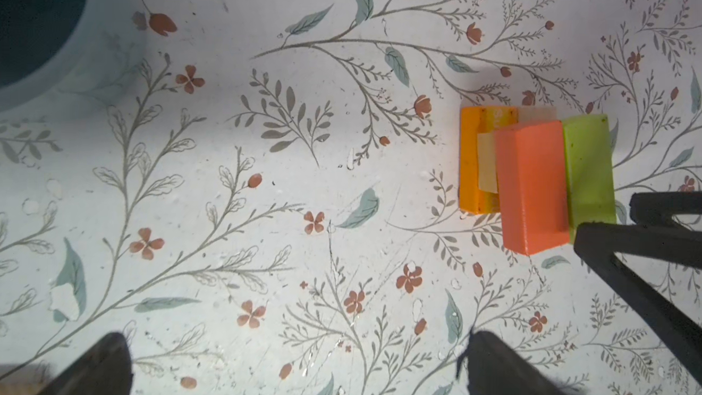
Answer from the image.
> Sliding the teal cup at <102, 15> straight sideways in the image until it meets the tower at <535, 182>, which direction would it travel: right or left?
right
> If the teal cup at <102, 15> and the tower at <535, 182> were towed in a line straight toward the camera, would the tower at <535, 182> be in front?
no
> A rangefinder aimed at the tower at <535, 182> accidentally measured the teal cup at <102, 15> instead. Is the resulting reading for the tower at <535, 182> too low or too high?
too low
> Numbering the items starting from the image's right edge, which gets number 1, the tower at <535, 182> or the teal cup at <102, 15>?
the tower
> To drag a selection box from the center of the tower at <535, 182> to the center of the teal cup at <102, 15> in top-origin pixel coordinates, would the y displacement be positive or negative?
negative
